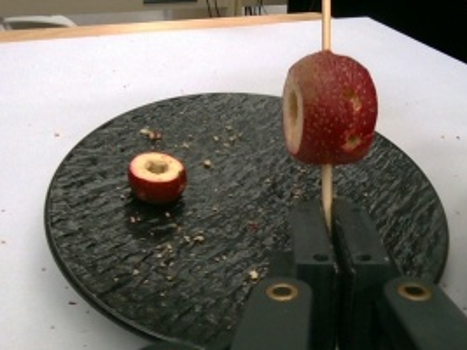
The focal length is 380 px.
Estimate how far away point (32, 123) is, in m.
0.258
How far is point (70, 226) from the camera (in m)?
0.169
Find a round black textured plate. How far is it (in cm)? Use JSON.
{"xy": [161, 263], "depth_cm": 17.1}
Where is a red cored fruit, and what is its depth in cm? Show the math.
Position in the image: (329, 97)
Endpoints: (330, 51), (330, 163)
Apparent size = 163 − 51 = 112 px
Real size ≈ 2.5 cm
Depth = focal length × real size / apparent size = 380 × 2.5 / 112 = 8.5 cm
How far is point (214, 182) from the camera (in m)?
0.225
